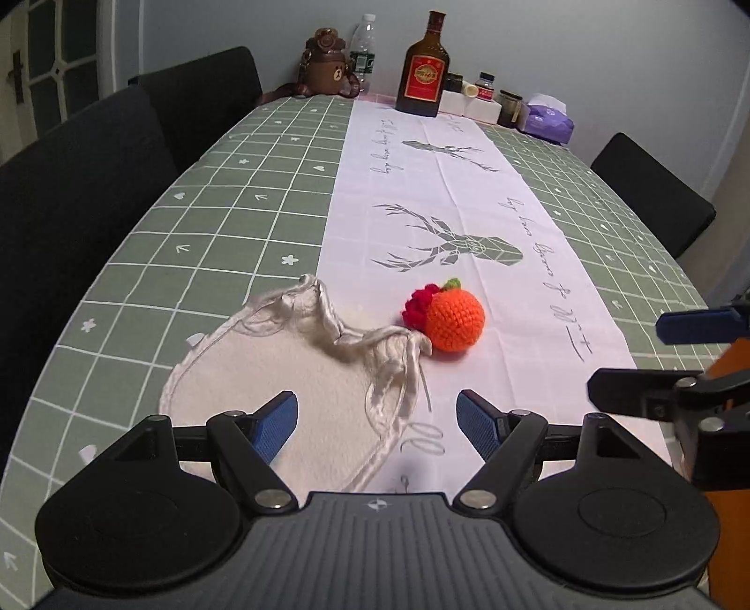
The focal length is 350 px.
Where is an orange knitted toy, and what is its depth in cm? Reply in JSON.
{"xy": [449, 314], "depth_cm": 21.9}
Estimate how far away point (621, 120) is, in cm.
77.7
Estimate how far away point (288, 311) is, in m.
0.213
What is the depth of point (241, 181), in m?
0.359
